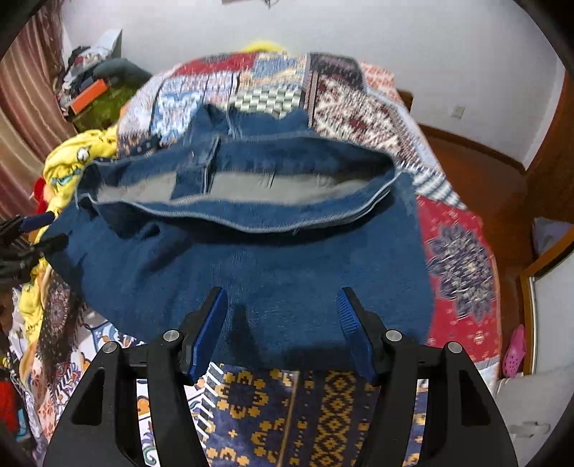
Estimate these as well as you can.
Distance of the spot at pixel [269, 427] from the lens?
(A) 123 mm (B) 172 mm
A
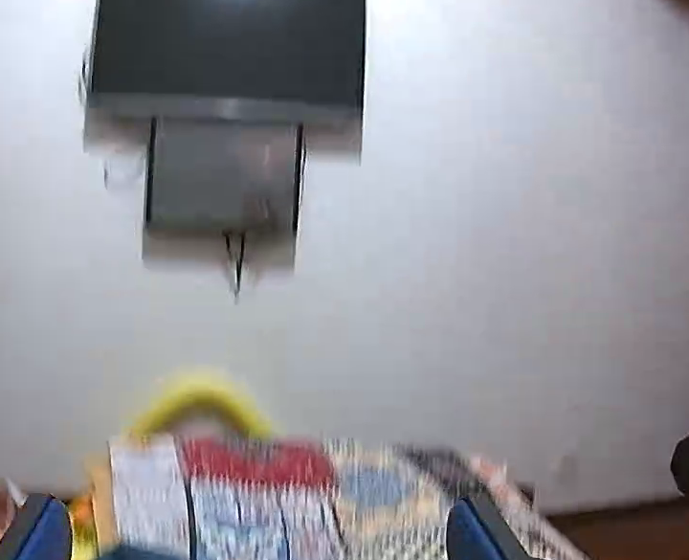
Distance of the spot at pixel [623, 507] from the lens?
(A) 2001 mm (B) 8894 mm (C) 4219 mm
A
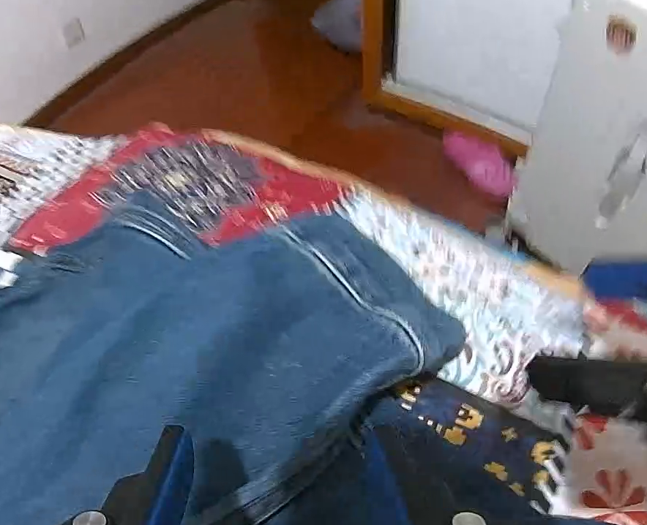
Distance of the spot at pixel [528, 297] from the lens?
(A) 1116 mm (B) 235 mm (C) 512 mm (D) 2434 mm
B
